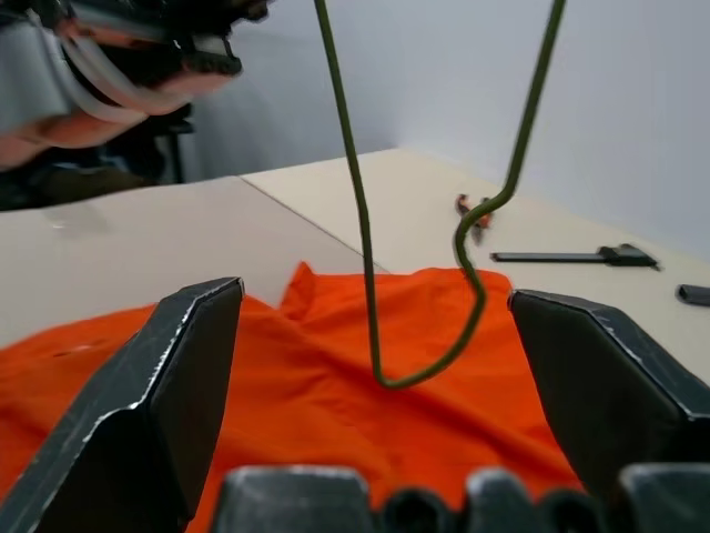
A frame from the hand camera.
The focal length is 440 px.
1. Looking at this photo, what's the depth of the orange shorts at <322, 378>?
approximately 33.2 cm
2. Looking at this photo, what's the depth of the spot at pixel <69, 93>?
approximately 21.0 cm
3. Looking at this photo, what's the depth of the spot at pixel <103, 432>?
approximately 5.5 cm
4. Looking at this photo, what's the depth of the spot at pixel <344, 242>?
approximately 56.8 cm
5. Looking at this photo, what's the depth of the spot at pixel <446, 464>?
approximately 27.3 cm
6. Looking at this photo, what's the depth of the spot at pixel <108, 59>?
approximately 18.6 cm
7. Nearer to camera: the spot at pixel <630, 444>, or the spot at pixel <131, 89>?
the spot at pixel <630, 444>
